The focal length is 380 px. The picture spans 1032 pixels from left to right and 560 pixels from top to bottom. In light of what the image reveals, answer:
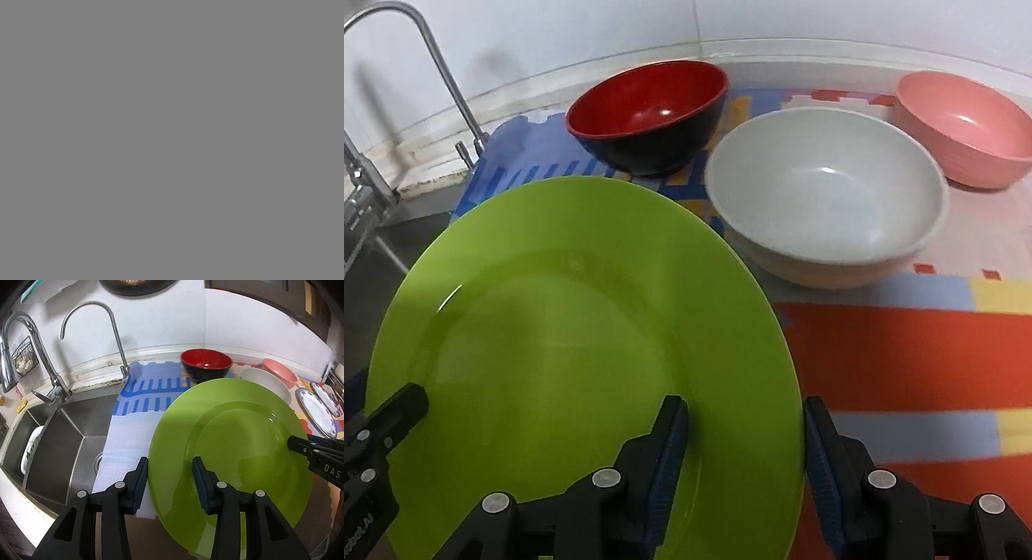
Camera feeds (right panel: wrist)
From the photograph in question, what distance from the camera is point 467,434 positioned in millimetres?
137

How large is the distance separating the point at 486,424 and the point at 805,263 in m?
0.152

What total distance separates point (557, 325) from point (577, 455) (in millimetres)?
51

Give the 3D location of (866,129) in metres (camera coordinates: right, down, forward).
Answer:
(0.103, -0.092, 0.198)

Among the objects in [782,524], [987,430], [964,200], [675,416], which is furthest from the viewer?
[964,200]

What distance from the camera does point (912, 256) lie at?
14.6 centimetres

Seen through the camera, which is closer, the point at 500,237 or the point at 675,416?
the point at 675,416

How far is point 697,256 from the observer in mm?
127

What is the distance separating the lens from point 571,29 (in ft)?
0.994

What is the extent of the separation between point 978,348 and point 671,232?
0.531ft

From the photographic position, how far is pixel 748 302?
11.4 cm

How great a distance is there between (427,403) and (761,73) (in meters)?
0.343

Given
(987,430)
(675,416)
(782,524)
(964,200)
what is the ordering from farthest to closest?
(964,200), (987,430), (675,416), (782,524)

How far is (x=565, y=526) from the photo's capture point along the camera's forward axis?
58 millimetres

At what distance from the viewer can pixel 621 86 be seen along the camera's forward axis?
0.908ft

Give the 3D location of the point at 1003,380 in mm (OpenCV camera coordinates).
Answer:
(156, 49, 138)

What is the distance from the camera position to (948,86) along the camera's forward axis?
0.752 feet

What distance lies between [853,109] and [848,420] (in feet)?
0.832

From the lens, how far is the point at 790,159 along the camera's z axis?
8.65 inches

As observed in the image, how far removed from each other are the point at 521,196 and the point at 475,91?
1.095 ft

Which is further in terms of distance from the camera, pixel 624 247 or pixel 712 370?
pixel 624 247

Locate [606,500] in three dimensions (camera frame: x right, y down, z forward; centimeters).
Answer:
(-1.8, 4.4, 6.7)

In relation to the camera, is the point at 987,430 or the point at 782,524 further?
the point at 987,430
